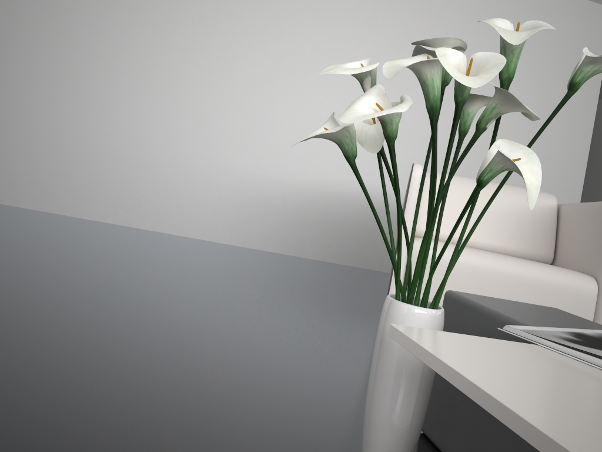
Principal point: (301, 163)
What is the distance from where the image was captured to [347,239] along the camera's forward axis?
3833mm

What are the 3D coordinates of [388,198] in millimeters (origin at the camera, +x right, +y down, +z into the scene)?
(663, 262, 3906)

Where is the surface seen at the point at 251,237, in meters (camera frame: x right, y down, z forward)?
(-0.35, 0.52, 3.68)

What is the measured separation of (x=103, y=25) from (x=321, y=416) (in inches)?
122

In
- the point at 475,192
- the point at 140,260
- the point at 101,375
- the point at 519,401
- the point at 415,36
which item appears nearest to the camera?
the point at 519,401

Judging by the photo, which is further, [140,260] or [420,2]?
[420,2]

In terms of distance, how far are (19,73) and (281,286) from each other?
2.27 metres

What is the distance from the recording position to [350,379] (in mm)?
1382

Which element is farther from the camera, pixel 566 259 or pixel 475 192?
pixel 566 259

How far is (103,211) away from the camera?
3.47 metres

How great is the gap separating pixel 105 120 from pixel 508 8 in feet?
10.5

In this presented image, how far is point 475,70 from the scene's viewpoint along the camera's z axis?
68 centimetres

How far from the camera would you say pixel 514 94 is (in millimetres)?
4146

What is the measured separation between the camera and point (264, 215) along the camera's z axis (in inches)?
146

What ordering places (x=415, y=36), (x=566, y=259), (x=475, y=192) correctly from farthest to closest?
1. (x=415, y=36)
2. (x=566, y=259)
3. (x=475, y=192)

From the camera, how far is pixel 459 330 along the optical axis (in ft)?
3.52

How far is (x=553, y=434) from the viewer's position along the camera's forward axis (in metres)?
0.41

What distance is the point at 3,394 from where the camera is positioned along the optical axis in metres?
0.93

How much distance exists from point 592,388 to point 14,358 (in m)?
1.07

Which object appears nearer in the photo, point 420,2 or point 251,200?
point 251,200

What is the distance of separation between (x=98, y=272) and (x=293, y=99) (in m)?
2.09

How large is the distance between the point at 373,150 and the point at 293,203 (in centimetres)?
292

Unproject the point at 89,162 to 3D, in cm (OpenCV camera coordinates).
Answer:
(-141, -1, 345)
